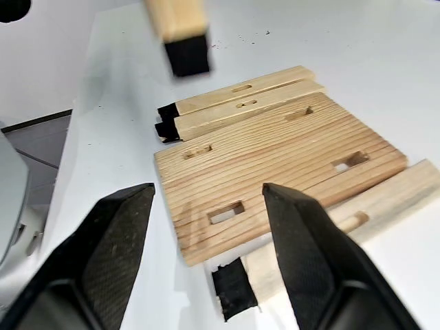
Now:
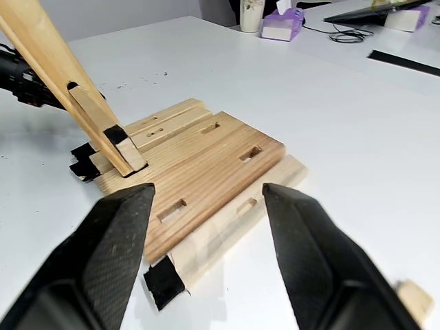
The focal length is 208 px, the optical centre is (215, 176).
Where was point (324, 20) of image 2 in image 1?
out of view
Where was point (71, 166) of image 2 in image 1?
[155, 125]
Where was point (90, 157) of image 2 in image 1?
[174, 119]
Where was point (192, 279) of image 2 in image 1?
[266, 294]
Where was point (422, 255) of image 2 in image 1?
out of view
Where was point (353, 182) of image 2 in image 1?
out of view
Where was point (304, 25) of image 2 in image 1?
out of view
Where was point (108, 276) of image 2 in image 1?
on the gripper
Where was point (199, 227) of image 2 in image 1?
hidden
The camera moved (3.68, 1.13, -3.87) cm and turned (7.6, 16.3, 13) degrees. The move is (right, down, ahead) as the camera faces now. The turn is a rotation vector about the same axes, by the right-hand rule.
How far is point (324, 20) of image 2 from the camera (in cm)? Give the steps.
Match in image 1: out of view, so can't triangulate
Depth ≈ 72.7 cm
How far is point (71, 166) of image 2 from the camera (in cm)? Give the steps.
Match in image 1: (155, 125)
Lens distortion: small
Corrected for the turn = (155, 125) rotated by (-7.6, -16.3, -13) degrees = (77, 172)
Parallax in x = 77 − 71 = 6 px, too small to triangulate
Depth ≈ 29.9 cm
